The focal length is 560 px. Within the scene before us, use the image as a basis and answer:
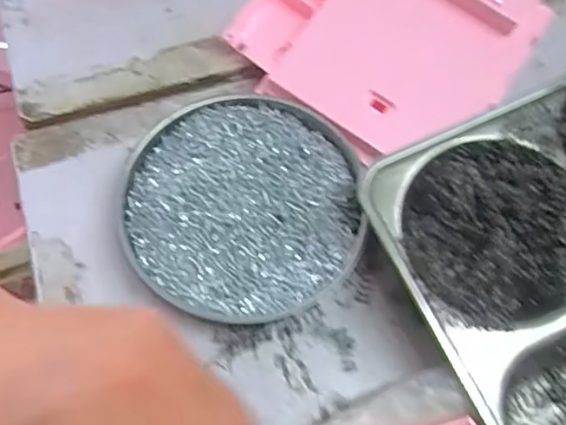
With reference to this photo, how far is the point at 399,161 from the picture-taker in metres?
0.290

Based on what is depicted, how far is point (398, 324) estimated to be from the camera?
303mm

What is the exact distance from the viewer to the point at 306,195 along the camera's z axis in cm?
31.9

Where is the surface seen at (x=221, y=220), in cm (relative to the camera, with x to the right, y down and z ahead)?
(-3.4, 0.5, 30.8)

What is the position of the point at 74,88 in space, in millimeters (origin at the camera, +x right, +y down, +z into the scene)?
(-131, -78, 350)

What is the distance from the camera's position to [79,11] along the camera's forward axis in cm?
37.4

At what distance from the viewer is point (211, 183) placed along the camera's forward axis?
0.314 m

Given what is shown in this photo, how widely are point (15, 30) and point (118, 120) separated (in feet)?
0.326

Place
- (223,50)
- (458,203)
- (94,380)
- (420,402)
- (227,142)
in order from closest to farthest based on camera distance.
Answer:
1. (94,380)
2. (420,402)
3. (458,203)
4. (227,142)
5. (223,50)

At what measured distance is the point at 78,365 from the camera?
0.468 feet

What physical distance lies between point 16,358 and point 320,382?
177mm

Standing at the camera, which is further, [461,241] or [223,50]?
[223,50]

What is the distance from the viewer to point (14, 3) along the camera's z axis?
1.235ft

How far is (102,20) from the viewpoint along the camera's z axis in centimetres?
37.1

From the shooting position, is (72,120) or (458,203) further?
(72,120)

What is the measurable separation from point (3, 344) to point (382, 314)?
0.204 metres

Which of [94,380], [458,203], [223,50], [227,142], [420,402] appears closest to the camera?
[94,380]

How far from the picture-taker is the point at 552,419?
0.279m

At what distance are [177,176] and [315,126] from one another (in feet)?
0.286

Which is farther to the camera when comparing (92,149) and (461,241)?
(92,149)

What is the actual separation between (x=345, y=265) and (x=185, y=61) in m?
0.171

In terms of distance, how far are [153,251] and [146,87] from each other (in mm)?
115

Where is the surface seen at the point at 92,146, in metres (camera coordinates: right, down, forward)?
(-0.117, -0.041, 0.343)
